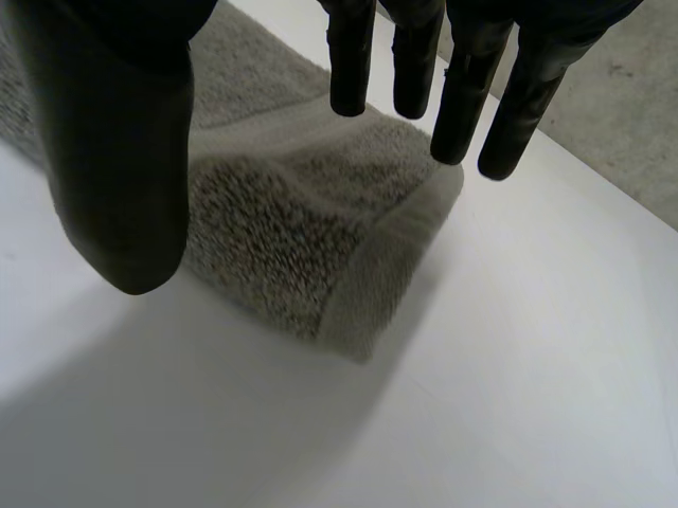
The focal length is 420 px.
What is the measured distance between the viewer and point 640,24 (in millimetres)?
490

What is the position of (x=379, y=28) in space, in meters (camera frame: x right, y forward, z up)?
(0.058, 0.538, 0.289)

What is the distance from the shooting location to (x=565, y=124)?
0.569 m

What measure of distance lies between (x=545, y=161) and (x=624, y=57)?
0.180 metres

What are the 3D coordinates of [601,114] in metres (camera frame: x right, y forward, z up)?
(0.350, 0.544, 0.179)

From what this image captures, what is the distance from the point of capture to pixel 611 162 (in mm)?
560

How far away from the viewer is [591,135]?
0.559 meters

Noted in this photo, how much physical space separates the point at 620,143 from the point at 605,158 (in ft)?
0.080

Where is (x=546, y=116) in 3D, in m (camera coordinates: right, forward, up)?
(0.292, 0.575, 0.185)

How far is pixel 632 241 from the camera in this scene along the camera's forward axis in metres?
0.432

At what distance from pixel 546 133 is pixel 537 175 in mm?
196

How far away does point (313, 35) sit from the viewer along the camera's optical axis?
40.7 cm

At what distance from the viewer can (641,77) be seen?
1.672 feet

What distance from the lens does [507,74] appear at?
0.574 meters

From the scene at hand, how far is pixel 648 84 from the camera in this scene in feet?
1.669
